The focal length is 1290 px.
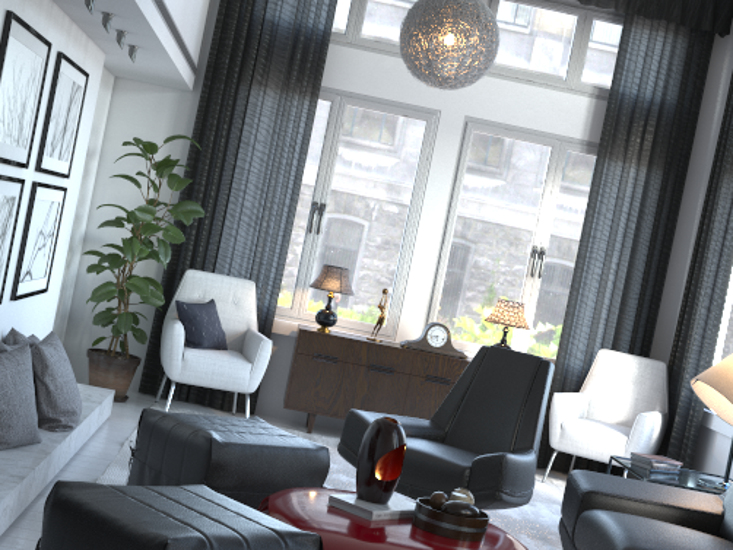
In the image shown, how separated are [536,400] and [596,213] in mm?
2557

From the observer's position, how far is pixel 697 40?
810cm

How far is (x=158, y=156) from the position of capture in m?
8.01

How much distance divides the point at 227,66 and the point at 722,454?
3687mm

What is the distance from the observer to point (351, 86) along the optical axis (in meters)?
8.07

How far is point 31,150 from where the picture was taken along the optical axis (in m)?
5.28

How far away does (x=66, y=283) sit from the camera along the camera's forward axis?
7697 mm

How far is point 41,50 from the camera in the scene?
5111 millimetres

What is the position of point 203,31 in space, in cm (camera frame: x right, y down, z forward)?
(-100, -150, 793)

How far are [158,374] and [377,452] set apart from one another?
397 cm

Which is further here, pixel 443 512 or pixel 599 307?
pixel 599 307

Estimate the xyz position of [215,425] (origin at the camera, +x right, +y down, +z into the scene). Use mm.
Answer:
(-578, 575, 4949)

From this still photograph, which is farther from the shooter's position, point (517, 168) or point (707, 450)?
point (517, 168)

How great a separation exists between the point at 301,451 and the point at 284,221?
10.6 ft

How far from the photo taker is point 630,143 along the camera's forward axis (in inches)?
317

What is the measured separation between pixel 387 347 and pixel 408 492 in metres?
2.28

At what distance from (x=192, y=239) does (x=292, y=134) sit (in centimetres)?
89

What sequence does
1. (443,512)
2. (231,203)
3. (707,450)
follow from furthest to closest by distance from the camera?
(231,203) → (707,450) → (443,512)

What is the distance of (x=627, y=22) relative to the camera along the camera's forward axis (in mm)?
8042

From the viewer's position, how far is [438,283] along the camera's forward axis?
8143mm

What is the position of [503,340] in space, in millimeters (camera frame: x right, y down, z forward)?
(824, 396, 7814)

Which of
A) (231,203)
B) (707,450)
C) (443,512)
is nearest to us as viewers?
(443,512)
